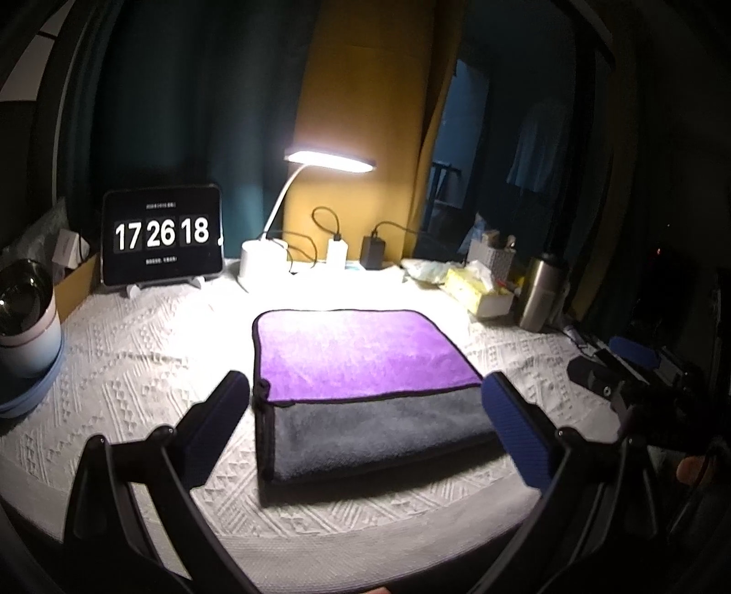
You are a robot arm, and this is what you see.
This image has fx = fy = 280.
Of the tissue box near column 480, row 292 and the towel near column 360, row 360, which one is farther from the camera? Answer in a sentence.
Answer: That's the tissue box.
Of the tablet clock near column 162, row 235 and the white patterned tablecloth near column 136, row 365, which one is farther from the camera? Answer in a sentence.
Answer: That's the tablet clock.
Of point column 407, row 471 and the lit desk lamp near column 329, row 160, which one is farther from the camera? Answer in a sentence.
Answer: That's the lit desk lamp near column 329, row 160.
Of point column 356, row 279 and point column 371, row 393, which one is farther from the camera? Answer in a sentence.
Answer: That's point column 356, row 279.
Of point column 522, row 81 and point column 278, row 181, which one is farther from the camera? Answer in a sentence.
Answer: That's point column 522, row 81.
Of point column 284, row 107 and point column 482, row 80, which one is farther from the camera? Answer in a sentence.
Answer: That's point column 482, row 80.
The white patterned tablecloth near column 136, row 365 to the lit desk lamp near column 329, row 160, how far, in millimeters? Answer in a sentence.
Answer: The distance is about 373mm.
